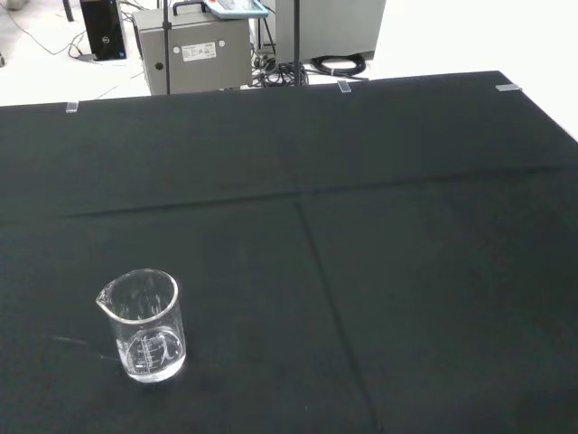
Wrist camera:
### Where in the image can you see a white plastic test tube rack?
I don't see any white plastic test tube rack in this image.

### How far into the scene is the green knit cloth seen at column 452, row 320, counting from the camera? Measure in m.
I'd need a view that shows the green knit cloth, and this one doesn't.

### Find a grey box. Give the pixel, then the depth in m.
column 191, row 57, 2.078 meters

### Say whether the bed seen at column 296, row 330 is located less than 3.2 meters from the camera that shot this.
This photo doesn't show any bed.

